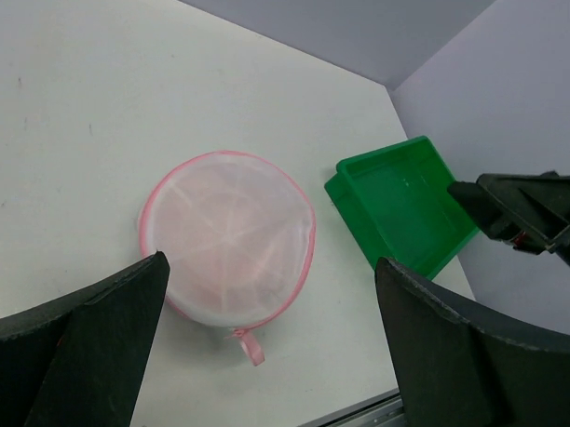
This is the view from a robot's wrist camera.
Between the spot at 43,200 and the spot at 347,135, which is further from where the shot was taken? the spot at 347,135
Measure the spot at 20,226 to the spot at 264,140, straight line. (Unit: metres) about 0.371 m
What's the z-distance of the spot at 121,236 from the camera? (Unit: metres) about 0.404 m
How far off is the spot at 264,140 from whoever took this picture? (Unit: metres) about 0.615 m
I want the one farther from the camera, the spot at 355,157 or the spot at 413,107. the spot at 413,107
